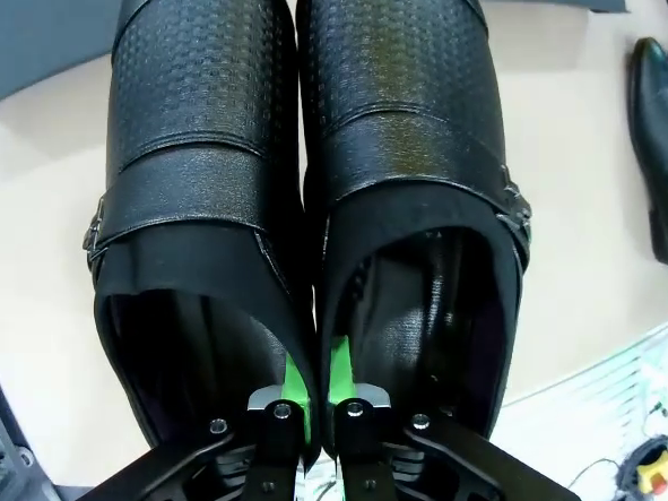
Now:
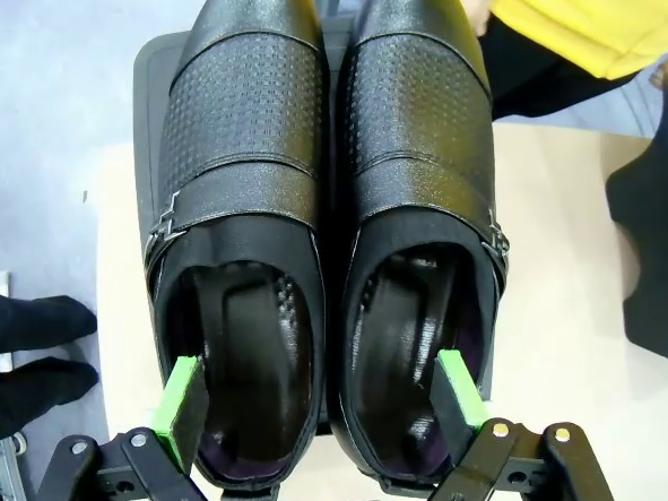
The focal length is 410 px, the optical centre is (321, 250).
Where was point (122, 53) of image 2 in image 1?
out of view
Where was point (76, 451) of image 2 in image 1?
on the gripper
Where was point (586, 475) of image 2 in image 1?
on the gripper
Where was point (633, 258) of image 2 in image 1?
out of view
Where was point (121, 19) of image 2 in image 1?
out of view
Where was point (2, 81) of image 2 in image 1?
out of view
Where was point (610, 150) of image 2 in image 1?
out of view
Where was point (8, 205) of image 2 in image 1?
out of view
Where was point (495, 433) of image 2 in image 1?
on the gripper
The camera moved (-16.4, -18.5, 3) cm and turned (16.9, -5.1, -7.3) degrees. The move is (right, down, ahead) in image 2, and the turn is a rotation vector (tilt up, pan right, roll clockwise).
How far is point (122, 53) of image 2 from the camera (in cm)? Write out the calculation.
In image 1: out of view, so can't triangulate
Depth by eye ~ 128.9 cm
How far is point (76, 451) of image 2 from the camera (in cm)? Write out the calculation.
In image 1: it moves with the camera, so can't triangulate
Depth by eye ~ 8.7 cm
